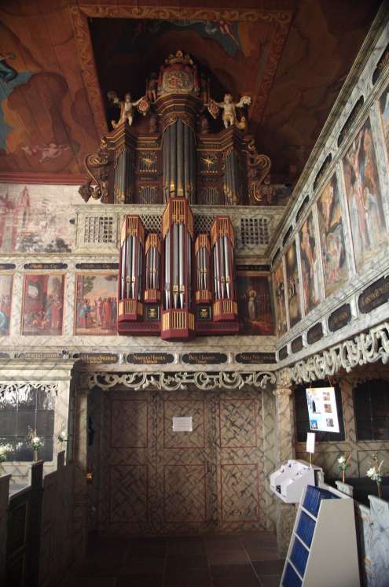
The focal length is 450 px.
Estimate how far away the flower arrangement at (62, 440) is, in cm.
835.9
